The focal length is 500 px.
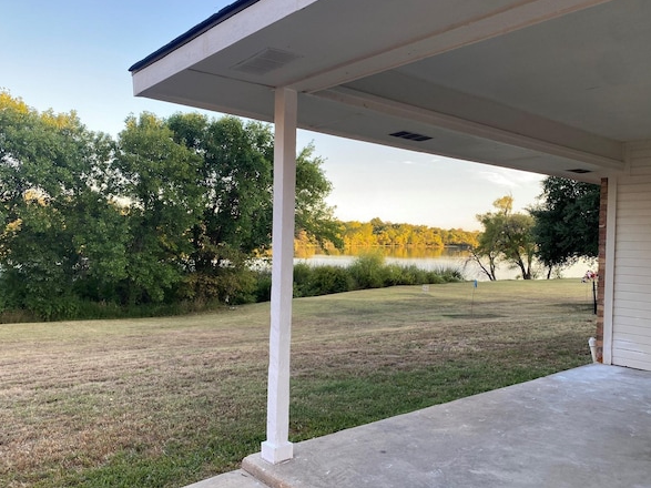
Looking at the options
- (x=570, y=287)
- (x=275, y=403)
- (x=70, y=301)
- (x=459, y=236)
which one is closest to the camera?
(x=275, y=403)

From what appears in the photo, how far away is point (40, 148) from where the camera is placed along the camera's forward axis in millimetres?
9308

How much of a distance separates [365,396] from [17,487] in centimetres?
292

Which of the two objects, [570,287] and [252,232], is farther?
[570,287]

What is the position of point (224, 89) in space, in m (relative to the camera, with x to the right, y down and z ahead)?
(-0.58, -0.88, 2.84)

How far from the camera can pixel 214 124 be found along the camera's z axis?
11879 mm

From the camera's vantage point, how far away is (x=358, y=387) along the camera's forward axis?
17.1 ft

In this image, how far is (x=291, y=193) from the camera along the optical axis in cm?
284

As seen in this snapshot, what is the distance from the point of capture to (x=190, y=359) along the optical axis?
6552 mm

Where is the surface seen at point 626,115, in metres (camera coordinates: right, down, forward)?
(2.53, -1.08, 4.11)

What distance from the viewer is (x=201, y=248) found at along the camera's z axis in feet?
37.0

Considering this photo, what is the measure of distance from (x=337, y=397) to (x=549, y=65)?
3.43 metres

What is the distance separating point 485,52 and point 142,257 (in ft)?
29.1

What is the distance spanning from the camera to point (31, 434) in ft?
12.8

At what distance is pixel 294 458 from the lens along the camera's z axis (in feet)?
9.37

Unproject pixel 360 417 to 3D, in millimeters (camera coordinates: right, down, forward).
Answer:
(303, 1479, 4213)

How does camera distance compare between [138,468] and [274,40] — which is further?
[138,468]

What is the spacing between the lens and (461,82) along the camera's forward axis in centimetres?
334

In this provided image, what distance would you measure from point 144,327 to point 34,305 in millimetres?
2188

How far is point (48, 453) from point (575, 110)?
15.4 feet

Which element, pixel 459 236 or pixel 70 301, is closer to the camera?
pixel 70 301

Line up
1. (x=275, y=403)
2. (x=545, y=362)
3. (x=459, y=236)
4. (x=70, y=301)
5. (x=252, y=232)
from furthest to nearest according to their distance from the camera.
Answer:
(x=459, y=236), (x=252, y=232), (x=70, y=301), (x=545, y=362), (x=275, y=403)

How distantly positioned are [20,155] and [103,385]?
19.3 ft
